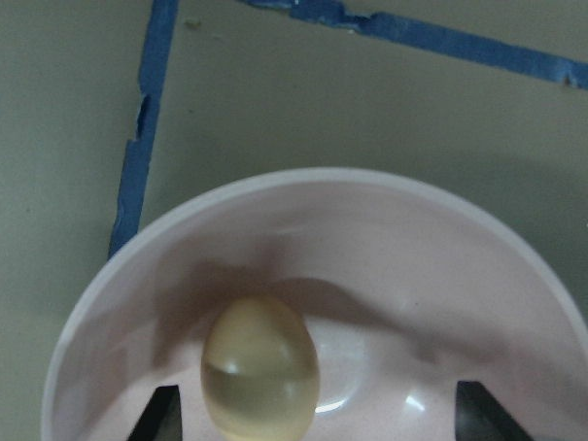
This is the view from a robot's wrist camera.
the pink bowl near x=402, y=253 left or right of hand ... right
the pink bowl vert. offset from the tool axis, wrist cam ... 2 inches up
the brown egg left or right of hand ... left
